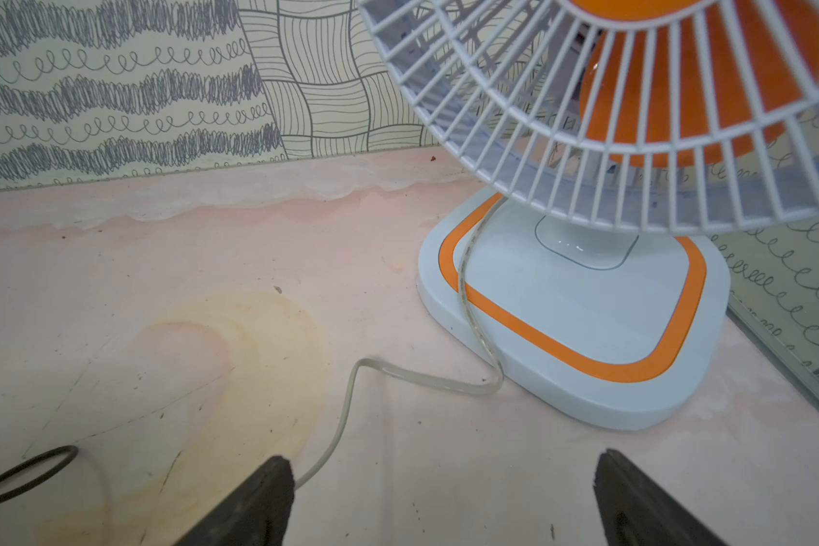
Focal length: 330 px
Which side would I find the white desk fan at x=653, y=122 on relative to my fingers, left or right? right
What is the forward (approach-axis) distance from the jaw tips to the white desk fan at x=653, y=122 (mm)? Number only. 54
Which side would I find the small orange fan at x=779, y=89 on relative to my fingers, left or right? right
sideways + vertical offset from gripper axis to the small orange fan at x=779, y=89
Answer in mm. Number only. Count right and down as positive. [89, -92]
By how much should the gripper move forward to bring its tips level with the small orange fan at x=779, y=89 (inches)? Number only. 1.4
